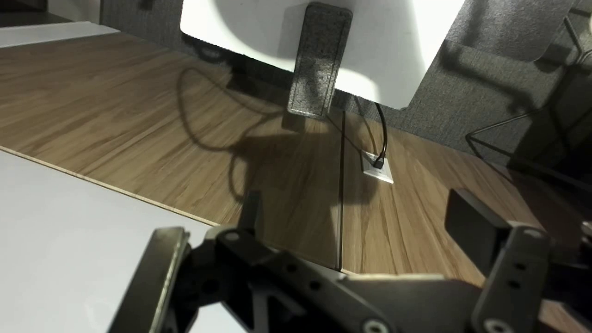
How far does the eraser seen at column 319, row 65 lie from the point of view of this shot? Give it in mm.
411

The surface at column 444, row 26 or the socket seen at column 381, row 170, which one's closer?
surface at column 444, row 26

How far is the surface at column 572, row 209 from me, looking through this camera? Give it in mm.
1024

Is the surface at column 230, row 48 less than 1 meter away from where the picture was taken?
yes

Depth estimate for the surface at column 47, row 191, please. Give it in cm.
50.1

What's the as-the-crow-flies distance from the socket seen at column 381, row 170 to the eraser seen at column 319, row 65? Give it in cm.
53.0

